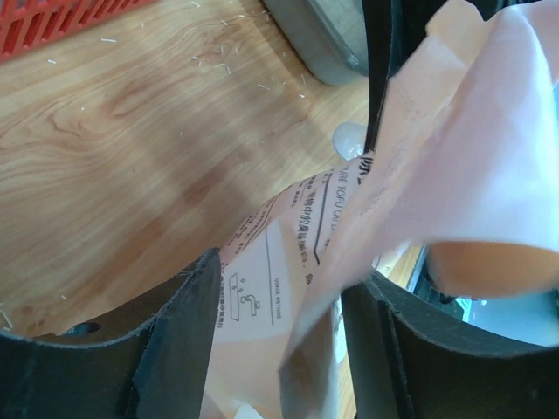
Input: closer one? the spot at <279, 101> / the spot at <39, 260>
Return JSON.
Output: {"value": "spot at <39, 260>"}
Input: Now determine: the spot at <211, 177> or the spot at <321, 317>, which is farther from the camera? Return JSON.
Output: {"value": "spot at <211, 177>"}
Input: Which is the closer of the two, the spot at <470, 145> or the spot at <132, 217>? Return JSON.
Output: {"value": "spot at <470, 145>"}
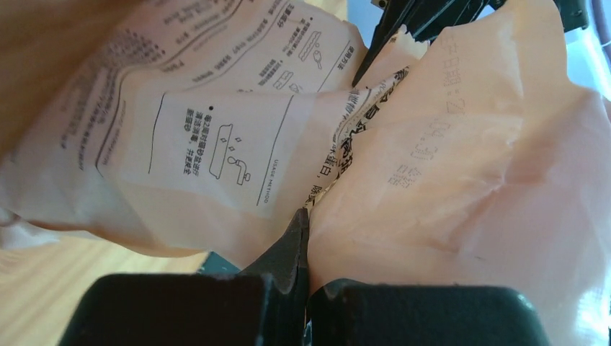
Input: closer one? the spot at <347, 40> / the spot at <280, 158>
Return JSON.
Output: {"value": "spot at <280, 158>"}
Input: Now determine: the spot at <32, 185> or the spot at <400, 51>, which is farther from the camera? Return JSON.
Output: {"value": "spot at <400, 51>"}
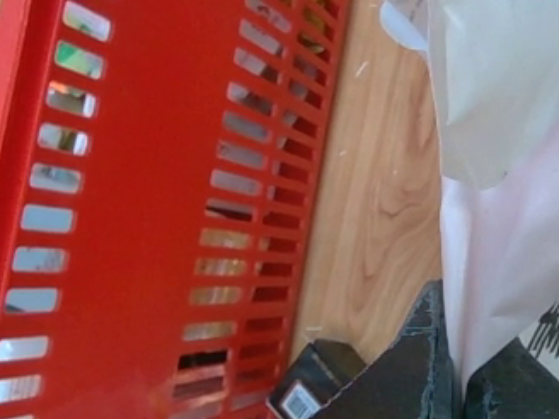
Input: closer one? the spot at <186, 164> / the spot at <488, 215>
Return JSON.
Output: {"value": "spot at <488, 215>"}
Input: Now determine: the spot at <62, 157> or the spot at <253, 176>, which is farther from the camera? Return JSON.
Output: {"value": "spot at <253, 176>"}
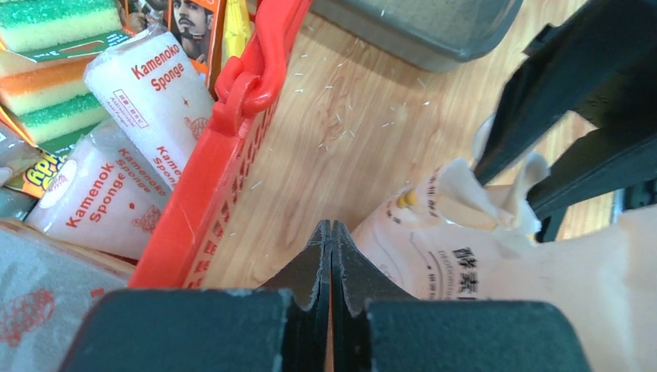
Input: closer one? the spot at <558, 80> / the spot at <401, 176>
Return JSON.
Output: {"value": "spot at <558, 80>"}
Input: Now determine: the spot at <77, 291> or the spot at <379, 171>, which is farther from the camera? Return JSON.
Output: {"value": "spot at <379, 171>"}
